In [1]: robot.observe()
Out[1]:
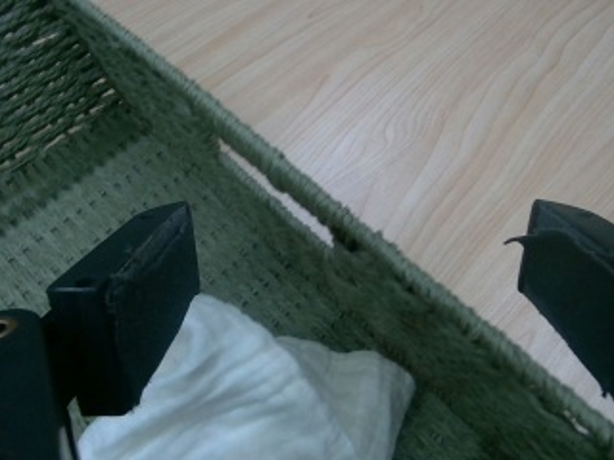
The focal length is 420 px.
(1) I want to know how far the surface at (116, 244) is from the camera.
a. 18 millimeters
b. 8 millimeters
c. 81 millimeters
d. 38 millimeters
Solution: c.
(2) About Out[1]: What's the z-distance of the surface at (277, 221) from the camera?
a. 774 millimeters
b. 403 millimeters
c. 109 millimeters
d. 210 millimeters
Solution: d.
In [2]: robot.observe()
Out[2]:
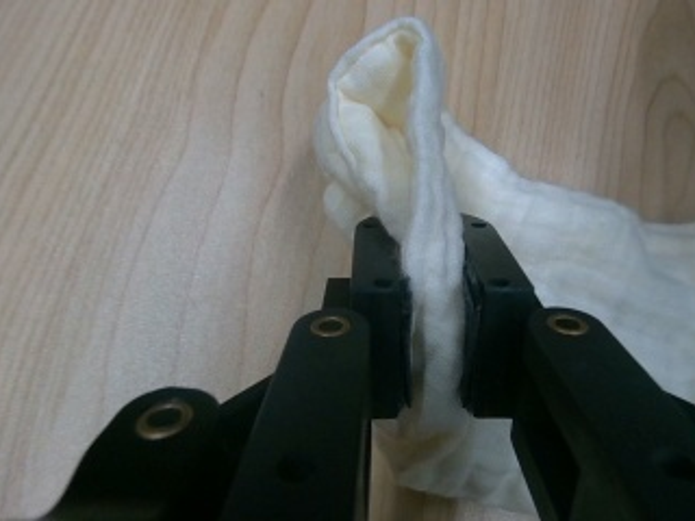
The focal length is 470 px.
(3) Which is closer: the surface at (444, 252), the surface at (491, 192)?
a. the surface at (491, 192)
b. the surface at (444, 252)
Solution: b.
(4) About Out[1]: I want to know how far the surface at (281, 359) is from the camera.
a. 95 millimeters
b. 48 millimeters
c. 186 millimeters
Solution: c.
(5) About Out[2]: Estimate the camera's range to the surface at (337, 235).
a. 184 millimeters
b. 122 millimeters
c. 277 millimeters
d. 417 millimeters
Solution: b.
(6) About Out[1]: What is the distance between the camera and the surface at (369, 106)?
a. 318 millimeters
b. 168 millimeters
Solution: a.
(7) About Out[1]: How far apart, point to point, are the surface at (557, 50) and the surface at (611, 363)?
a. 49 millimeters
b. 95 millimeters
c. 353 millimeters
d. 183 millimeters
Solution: c.
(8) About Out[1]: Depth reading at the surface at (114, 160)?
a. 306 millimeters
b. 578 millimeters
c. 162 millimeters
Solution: a.
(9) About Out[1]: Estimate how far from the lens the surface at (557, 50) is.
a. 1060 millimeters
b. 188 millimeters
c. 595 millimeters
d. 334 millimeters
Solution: d.
